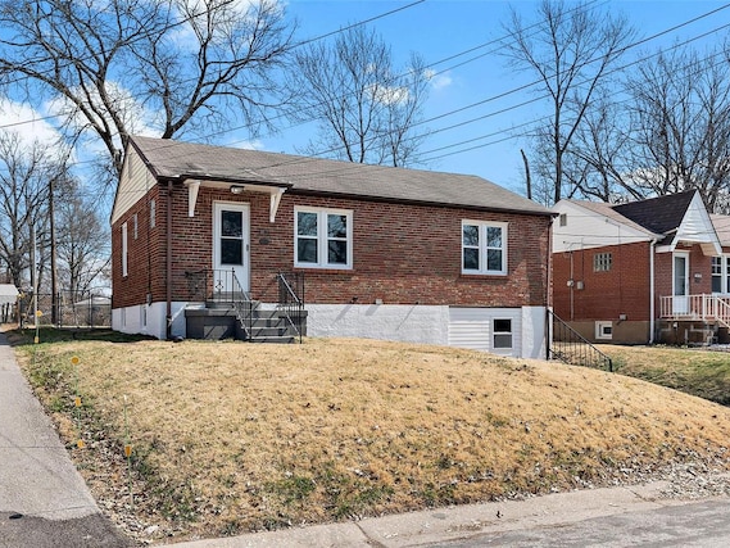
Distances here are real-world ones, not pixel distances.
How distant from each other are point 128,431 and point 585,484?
527cm

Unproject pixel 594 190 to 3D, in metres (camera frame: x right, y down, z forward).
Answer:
(14.78, -5.37, 44.16)

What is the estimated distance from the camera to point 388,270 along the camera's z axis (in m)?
17.9

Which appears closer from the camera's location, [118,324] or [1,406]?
[1,406]

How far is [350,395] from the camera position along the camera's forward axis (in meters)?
9.11

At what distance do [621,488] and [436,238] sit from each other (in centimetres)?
1138

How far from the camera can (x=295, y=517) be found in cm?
640

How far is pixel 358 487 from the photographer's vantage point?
698 cm

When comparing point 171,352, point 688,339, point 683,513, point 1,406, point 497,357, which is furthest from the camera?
point 688,339

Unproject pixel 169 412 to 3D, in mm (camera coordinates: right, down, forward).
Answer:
(-2325, 1653, 8282)

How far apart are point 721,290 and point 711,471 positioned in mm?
21968

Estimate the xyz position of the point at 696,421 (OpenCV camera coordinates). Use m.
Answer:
(4.99, 2.22, 10.30)

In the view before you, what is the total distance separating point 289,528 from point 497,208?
1452 cm

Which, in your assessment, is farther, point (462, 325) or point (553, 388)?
point (462, 325)

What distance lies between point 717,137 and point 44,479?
42.5 metres

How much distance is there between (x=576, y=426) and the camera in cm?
910

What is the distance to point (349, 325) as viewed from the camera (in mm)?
17323

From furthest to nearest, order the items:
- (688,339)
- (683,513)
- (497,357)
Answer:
(688,339) → (497,357) → (683,513)

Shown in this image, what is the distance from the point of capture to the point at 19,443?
25.9 ft

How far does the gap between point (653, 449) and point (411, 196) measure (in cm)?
1058

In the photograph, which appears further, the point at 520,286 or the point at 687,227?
the point at 687,227

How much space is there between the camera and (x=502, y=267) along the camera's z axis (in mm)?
19739

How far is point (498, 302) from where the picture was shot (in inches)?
770
